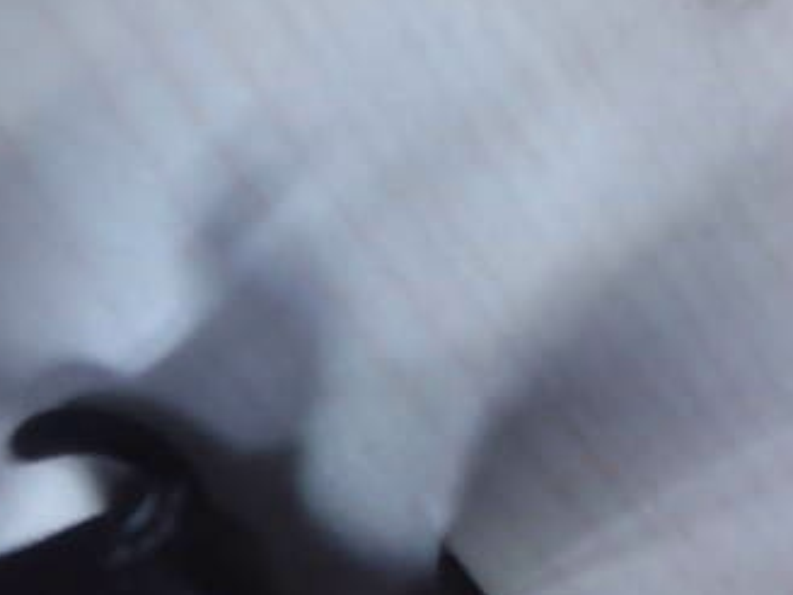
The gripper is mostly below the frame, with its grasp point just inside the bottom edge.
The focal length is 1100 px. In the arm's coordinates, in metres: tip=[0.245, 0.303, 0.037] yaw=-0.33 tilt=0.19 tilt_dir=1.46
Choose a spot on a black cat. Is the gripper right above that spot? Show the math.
Black cat: at (131, 581)
Going straight down, the gripper lands at: (183, 560)
Gap right in the picture ≈ -0.004 m
Gap up in the picture ≈ -0.001 m
Picture right, in the arm's axes = (cos(yaw), sin(yaw)) = (cos(-0.33), sin(-0.33)) = (0.946, -0.324)
Picture up, in the arm's axes = (-sin(yaw), cos(yaw)) = (0.324, 0.946)
Move = gap right × picture right + gap up × picture up = -0.004 × (0.946, -0.324) + (-0.001) × (0.324, 0.946) = (-0.004, 0.000) m
Target = tip + move = (0.245, 0.303) + (-0.004, 0.000) = (0.241, 0.303) m
Distance to move = √((-0.004)² + 0.000²) = 0.004 m
Lined up (within 0.02 m)? 0.004 < 0.02, so yes
